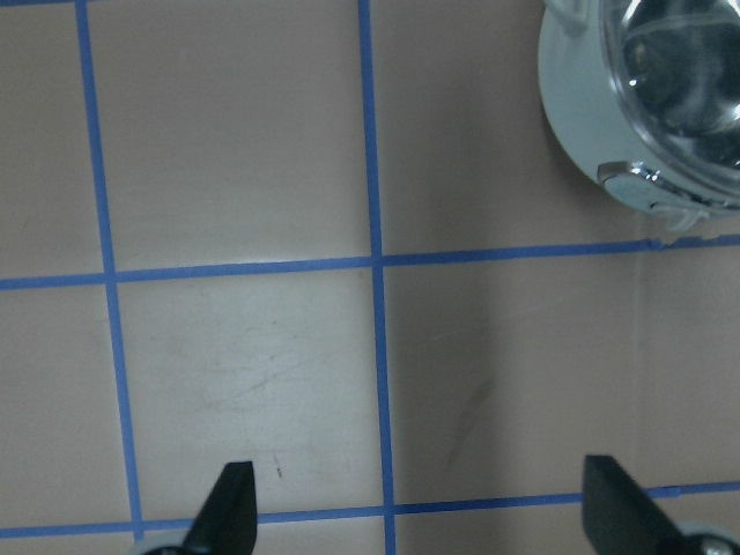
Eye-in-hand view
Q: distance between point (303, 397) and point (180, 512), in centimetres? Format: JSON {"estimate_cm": 16.4}
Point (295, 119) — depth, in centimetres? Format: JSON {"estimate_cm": 46.4}
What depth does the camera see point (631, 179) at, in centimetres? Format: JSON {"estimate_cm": 37.4}
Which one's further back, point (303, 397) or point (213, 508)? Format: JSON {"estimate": "point (303, 397)"}
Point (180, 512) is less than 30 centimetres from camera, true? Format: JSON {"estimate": false}
